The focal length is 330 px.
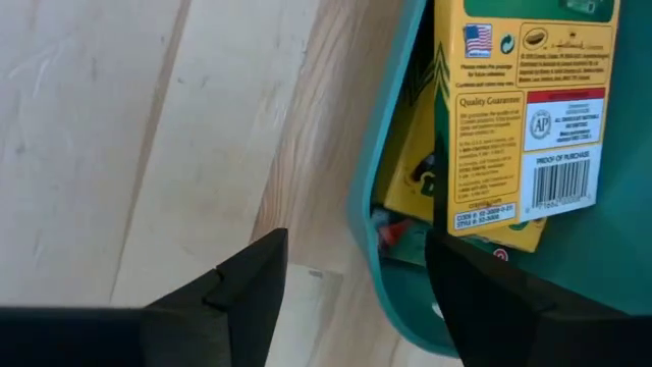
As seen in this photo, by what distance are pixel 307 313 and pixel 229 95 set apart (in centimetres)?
9.7

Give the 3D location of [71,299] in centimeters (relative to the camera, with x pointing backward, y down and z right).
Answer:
(-12.4, 4.3, -9.6)

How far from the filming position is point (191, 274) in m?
0.13

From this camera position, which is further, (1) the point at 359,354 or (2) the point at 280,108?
(1) the point at 359,354

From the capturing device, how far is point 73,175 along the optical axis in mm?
119

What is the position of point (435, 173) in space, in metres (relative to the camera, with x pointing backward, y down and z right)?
(-0.108, -0.004, 0.035)

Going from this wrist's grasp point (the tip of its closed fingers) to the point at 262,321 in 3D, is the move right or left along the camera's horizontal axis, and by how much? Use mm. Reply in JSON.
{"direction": "left", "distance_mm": 26}

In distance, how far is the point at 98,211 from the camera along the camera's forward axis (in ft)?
0.40

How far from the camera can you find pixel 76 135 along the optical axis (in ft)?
0.39

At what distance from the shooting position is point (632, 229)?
0.12 metres

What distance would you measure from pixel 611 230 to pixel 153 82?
0.18m

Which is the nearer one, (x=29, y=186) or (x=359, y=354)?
(x=29, y=186)

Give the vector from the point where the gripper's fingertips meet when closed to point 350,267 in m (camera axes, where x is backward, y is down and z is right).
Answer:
(-0.037, 0.017, 0.000)

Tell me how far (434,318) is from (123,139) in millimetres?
127

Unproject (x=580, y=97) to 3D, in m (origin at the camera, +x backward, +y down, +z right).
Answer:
(-0.114, -0.031, 0.088)

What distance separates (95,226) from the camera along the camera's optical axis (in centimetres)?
12.3

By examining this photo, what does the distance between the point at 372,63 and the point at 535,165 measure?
0.07 meters

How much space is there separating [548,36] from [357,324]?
0.13 metres

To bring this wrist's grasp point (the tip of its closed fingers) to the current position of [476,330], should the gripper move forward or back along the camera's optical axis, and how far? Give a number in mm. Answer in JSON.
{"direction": "back", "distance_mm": 32}

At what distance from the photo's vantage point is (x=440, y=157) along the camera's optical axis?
104 mm

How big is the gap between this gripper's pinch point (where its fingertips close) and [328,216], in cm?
3.4

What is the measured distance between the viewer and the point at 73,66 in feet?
0.38

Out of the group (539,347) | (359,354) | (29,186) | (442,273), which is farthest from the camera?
(359,354)

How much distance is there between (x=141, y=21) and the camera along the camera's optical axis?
118 millimetres

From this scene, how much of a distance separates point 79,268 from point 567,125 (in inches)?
7.28

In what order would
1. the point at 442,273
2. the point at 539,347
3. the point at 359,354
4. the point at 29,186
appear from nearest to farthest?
the point at 539,347, the point at 442,273, the point at 29,186, the point at 359,354

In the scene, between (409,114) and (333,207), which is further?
(333,207)
